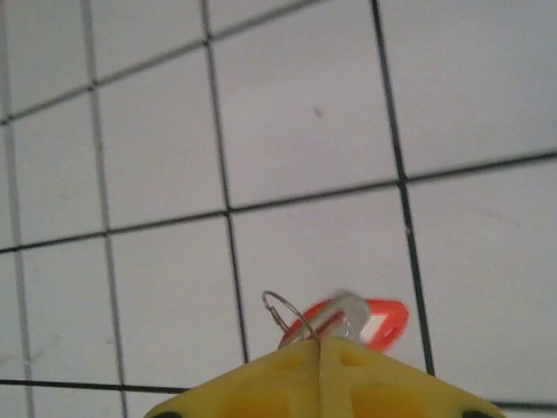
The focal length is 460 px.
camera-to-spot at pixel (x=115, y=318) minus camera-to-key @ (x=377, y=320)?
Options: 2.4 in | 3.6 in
3.6 in
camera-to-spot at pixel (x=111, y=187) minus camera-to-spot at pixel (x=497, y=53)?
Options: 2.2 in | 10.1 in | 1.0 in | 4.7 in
4.7 in
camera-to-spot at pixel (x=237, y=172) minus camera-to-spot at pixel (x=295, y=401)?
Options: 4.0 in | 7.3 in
7.3 in
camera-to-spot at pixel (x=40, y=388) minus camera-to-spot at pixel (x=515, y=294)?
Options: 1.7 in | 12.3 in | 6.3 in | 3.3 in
6.3 in
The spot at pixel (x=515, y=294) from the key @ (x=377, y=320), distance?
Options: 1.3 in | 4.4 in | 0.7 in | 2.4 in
2.4 in
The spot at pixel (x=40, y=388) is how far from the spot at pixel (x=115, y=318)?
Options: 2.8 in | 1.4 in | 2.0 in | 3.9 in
3.9 in
